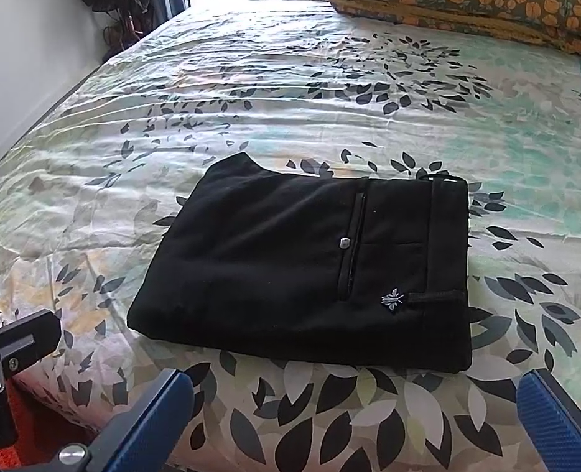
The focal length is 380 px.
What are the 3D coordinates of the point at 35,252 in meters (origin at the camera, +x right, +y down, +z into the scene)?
(-0.381, 0.017, 0.475)

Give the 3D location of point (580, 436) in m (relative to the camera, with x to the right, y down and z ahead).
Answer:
(0.071, 0.050, 0.065)

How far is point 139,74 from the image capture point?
88.2 centimetres

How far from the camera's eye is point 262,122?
0.628 metres

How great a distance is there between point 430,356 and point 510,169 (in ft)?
1.213

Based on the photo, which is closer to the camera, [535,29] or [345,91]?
[345,91]

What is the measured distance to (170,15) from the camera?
8.156 ft

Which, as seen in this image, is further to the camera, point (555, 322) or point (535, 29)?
point (535, 29)

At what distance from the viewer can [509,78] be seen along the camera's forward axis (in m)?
0.747

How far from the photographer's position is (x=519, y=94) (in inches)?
27.27

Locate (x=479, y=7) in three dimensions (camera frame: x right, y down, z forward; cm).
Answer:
(51.1, -68.0, 86.5)

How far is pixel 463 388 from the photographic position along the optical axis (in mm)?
290

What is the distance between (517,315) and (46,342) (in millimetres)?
393

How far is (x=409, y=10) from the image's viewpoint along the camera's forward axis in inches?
38.55

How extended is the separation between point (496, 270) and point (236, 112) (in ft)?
1.654

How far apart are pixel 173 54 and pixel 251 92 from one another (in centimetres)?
41.3

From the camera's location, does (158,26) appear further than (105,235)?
Yes

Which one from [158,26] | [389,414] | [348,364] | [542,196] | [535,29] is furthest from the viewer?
[158,26]

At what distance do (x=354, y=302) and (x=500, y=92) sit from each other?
2.181 ft

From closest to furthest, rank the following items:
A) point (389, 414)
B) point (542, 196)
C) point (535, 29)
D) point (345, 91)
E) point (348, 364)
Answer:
point (389, 414) → point (348, 364) → point (542, 196) → point (345, 91) → point (535, 29)

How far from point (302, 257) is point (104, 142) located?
531mm

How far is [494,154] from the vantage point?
542 millimetres

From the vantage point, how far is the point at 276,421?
29.5 cm
